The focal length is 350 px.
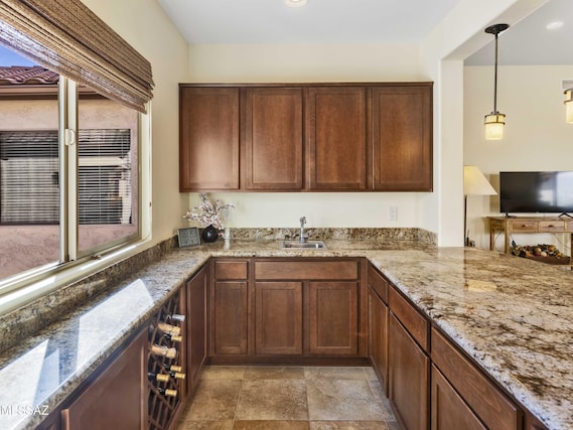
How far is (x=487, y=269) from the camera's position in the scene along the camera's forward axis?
2.01 meters

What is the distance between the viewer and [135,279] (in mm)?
1885

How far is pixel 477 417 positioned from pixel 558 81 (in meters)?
5.05

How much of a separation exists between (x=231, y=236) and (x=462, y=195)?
2.03 meters

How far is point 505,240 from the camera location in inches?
165

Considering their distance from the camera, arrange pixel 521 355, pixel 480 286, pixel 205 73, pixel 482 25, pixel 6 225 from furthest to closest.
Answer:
pixel 205 73 > pixel 482 25 > pixel 480 286 > pixel 6 225 > pixel 521 355

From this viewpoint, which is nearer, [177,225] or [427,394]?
[427,394]

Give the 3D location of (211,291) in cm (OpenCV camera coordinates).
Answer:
(-57, 59, 266)

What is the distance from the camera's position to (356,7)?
2.59 m

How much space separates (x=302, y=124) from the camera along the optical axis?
2945 mm

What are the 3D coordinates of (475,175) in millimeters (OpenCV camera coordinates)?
(2034, -422, 3744)

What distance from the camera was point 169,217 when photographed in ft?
9.10

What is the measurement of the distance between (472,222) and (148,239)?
393cm

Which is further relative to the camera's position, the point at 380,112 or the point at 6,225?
the point at 380,112

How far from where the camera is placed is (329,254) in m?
2.66

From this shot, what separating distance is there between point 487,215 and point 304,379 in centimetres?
332

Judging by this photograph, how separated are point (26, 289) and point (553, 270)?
101 inches

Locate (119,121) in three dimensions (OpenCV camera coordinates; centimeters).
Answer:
(-102, -57, 211)

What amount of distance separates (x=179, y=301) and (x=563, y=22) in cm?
403

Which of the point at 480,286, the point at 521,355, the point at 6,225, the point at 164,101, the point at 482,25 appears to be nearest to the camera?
the point at 521,355

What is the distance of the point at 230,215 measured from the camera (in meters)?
3.30

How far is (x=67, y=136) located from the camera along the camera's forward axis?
1.56m

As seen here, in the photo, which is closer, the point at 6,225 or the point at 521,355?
the point at 521,355
